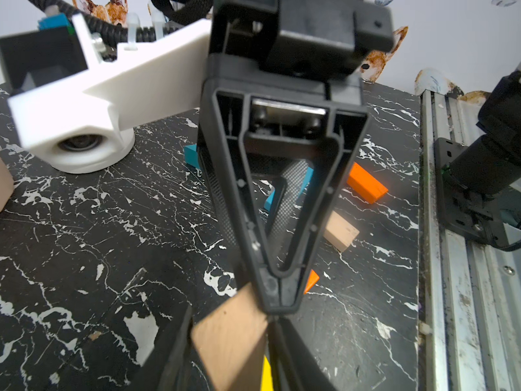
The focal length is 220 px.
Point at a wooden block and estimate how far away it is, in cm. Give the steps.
Pixel: (228, 336)
Opposite edges: (202, 361), (265, 330)
Size in the image = √((265 − 202)² + (361 − 330)²) = 70 px
True size ≈ 2.4 cm
Depth = focal length × true size / size in the image = 220 × 2.4 / 70 = 7.5 cm
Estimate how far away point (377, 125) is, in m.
0.41
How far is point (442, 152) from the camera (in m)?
0.36
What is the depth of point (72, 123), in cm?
8.7
